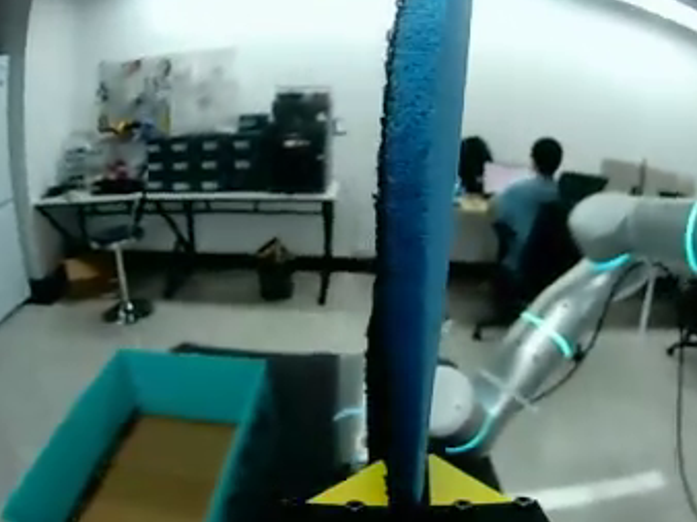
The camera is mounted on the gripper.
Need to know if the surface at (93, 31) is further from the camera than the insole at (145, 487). yep
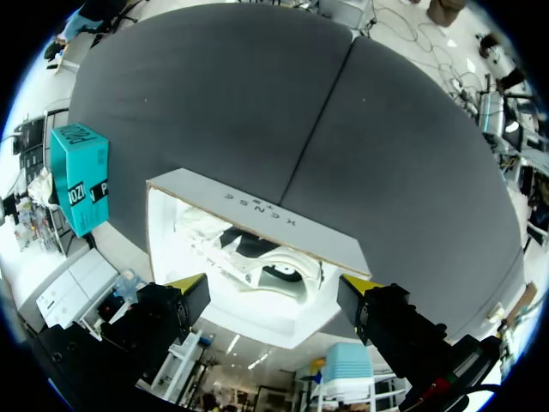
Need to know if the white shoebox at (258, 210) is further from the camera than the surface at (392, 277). nope
